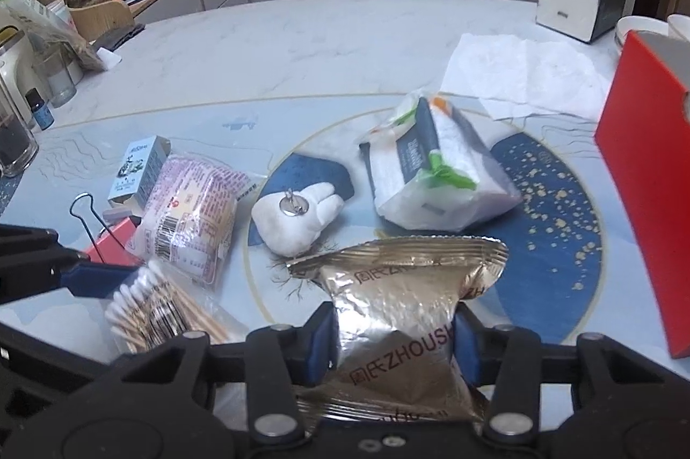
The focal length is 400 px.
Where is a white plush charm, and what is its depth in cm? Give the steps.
Pixel: (289, 219)
Opposite edges: (259, 234), (343, 201)
Apparent size = sqrt((343 - 259)^2 + (234 - 201)^2) = 90 px
Physical size: about 5.8 cm
Distance from the camera = focal length * physical size / apparent size = 400 * 5.8 / 90 = 25.8 cm
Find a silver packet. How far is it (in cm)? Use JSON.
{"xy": [396, 291], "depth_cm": 13.6}
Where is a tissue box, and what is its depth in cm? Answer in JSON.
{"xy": [584, 11], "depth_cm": 42.1}
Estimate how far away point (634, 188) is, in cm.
25.4
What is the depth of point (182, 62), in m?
0.453
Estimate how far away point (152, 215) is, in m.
0.223
